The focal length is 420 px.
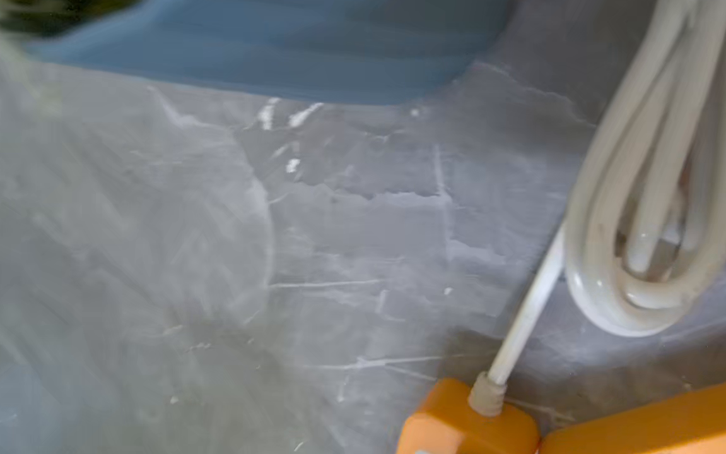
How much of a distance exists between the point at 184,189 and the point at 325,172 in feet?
0.310

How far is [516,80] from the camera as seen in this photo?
0.531 feet

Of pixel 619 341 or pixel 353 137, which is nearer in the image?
pixel 619 341

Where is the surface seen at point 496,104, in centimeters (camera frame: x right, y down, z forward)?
(5.5, -4.6, 16.7)

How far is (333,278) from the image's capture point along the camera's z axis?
21.1 cm

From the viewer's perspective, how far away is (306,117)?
215 millimetres

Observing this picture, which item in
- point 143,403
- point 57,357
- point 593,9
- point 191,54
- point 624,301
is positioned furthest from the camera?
point 57,357

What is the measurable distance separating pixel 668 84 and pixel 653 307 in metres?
0.057

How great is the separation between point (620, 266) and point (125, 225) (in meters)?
0.278

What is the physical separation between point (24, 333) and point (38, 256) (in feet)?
0.198

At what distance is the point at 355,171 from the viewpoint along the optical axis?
202mm

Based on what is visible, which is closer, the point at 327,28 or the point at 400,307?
the point at 327,28

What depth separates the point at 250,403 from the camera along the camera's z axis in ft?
0.803

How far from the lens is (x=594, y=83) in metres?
0.147

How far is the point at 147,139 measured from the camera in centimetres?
27.3

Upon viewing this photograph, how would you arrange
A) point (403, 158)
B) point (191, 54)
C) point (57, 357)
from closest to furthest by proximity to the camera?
point (191, 54) → point (403, 158) → point (57, 357)

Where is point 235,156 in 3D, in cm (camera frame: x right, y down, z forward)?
(-6.4, -3.4, 23.9)

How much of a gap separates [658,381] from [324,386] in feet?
0.495

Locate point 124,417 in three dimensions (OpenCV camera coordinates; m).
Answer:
(-0.150, 0.116, 0.302)

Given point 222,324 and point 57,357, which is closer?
point 222,324

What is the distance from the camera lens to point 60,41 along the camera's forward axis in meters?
0.084

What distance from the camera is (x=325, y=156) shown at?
0.690ft

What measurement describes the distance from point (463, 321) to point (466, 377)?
0.023m
